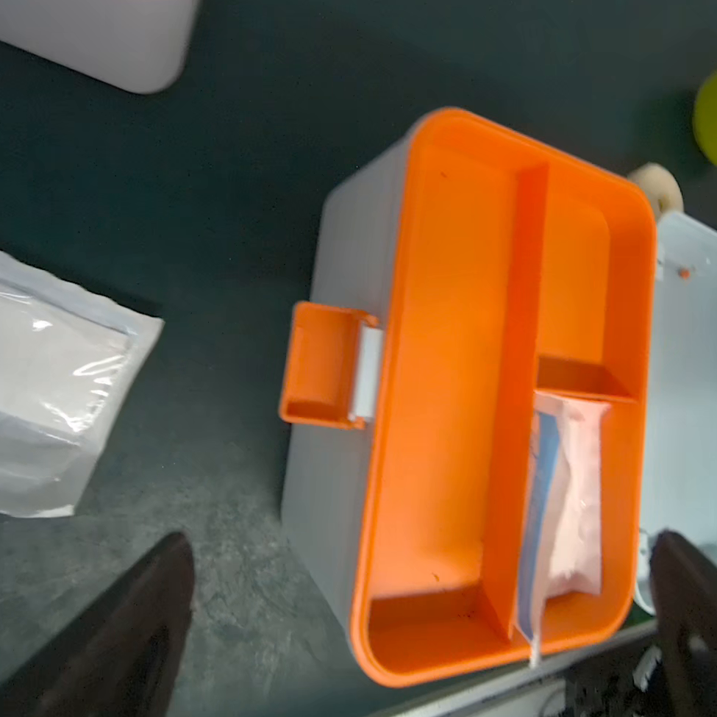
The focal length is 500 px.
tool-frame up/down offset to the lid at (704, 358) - Down 109 millimeters.
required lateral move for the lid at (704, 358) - Right.
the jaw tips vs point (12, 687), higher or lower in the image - Higher.
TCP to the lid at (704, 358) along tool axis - 230 millimeters.
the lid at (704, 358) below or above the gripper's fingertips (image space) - Above.
